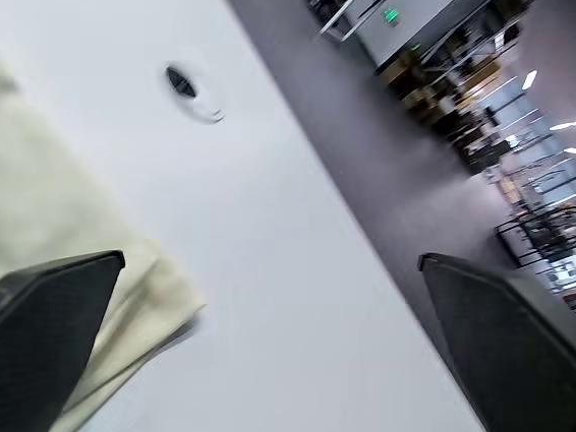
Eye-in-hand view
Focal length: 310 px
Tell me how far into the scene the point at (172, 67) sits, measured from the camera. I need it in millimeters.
approximately 257 millimeters
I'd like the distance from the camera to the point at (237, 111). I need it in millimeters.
approximately 294 millimeters
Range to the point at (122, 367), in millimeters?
approximately 123 millimeters
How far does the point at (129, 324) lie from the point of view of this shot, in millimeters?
approximately 133 millimeters
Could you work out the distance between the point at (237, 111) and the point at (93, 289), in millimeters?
approximately 244 millimeters
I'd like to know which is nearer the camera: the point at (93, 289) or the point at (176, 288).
the point at (93, 289)
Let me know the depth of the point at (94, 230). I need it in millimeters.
approximately 144 millimeters
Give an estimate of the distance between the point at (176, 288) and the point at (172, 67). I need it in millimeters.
approximately 189 millimeters
